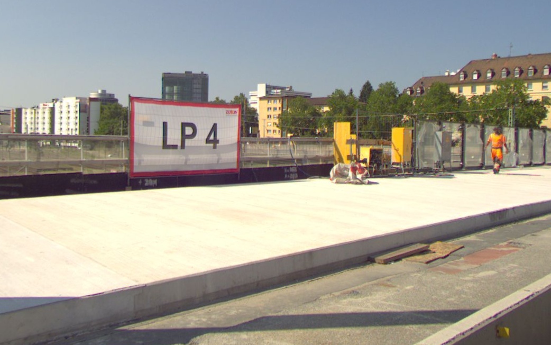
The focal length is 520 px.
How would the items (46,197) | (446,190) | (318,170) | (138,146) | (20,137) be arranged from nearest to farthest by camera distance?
(46,197) → (20,137) → (138,146) → (446,190) → (318,170)

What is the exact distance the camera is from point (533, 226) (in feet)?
33.2

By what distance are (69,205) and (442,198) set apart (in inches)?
294

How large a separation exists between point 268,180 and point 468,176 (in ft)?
23.3

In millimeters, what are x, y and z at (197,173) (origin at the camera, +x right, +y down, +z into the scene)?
(-1930, 34, 12820)

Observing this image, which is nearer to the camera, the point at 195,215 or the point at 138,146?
the point at 195,215

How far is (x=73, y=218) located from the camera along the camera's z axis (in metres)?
7.23

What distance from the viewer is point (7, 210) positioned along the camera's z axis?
759cm

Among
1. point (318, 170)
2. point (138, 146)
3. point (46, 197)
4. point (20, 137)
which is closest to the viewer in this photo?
point (46, 197)

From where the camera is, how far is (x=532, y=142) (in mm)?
26547

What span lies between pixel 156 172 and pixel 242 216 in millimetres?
4441

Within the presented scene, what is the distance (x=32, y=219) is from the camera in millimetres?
7028

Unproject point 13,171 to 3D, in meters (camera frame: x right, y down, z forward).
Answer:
(-5.03, -0.01, 9.58)

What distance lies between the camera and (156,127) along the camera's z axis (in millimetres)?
11833

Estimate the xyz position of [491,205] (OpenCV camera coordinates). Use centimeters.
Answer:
(416, 58, 1097)

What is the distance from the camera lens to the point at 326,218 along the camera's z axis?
331 inches

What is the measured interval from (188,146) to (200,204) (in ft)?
12.2

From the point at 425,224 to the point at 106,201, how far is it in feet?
17.2

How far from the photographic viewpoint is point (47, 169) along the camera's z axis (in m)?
10.1

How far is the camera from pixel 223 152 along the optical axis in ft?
44.0

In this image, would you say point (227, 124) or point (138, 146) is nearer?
point (138, 146)

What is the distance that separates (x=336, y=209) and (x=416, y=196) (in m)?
3.03

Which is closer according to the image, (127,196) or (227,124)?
(127,196)
